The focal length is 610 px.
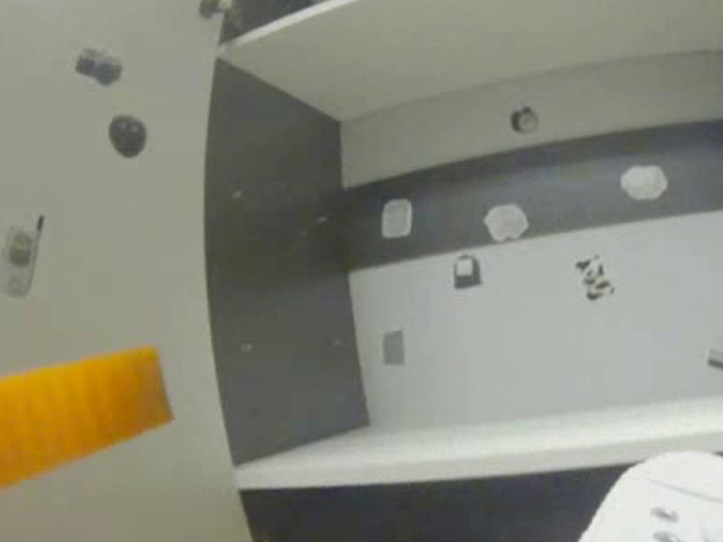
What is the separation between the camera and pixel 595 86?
2.118ft

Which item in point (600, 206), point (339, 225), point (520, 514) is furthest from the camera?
point (339, 225)

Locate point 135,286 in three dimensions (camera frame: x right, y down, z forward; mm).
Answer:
(-174, 4, 432)

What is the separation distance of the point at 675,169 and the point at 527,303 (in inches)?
9.45

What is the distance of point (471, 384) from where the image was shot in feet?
2.178

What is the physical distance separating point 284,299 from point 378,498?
258mm

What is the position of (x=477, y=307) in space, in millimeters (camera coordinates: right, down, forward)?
(132, 47, 672)

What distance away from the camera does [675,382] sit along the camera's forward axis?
0.556m

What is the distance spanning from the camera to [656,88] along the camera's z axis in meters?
0.610

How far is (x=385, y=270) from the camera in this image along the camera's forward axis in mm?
733

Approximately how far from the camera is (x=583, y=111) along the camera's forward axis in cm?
64.7

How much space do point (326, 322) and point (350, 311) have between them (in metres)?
0.058

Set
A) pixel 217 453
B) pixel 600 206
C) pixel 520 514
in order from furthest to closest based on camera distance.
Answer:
pixel 600 206, pixel 520 514, pixel 217 453

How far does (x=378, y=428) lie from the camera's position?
67.6cm

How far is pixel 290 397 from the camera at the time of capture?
591 mm

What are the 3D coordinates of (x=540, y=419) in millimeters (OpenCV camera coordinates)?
(177, 168, 559)

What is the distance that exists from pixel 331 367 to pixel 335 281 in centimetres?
11.7

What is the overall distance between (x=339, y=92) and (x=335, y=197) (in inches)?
5.85

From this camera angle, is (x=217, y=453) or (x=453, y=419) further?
(x=453, y=419)

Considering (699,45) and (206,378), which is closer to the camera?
(206,378)

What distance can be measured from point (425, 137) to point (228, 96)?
10.35 inches

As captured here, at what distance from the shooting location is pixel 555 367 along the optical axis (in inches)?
24.42

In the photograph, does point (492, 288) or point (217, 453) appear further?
point (492, 288)
